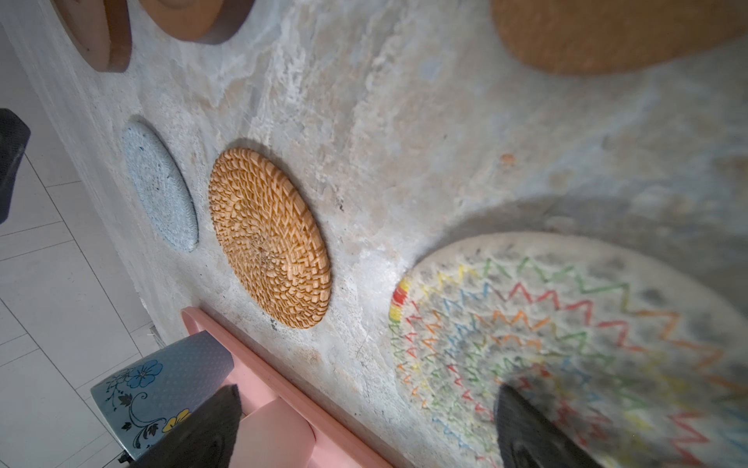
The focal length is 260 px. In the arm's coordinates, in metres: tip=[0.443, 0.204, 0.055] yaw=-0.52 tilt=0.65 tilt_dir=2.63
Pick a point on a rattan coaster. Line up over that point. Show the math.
Rattan coaster: at (263, 220)
Spot straight below the gripper: (399, 346)
Error right in the picture ≈ -0.087 m
Error up in the picture ≈ 0.037 m
Picture right, in the arm's axes = (cos(yaw), sin(yaw)) = (cos(-0.52), sin(-0.52)) = (0.868, -0.497)
Picture up, in the arm's axes = (-sin(yaw), cos(yaw)) = (0.497, 0.868)
Move = error right · picture right + error up · picture up = -0.087 · (0.868, -0.497) + 0.037 · (0.497, 0.868) = (-0.057, 0.075) m
Target = tip + move = (0.443, 0.204) + (-0.057, 0.075) = (0.386, 0.279) m
Length of the move = √((-0.057)² + 0.075²) = 0.094 m
Lined up before the move (within 0.02 m)? 0.094 ≥ 0.02, so no
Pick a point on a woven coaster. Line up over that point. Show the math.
Woven coaster: at (159, 184)
Spot straight below the gripper: (399, 346)
Error right in the picture ≈ -0.221 m
Error up in the picture ≈ 0.038 m
Picture right, in the arm's axes = (cos(yaw), sin(yaw)) = (cos(-0.52), sin(-0.52)) = (0.868, -0.497)
Picture up, in the arm's axes = (-sin(yaw), cos(yaw)) = (0.497, 0.868)
Move = error right · picture right + error up · picture up = -0.221 · (0.868, -0.497) + 0.038 · (0.497, 0.868) = (-0.173, 0.143) m
Target = tip + move = (0.443, 0.204) + (-0.173, 0.143) = (0.270, 0.347) m
Length of the move = √((-0.173)² + 0.143²) = 0.224 m
Lined up before the move (within 0.02 m)? 0.224 ≥ 0.02, so no
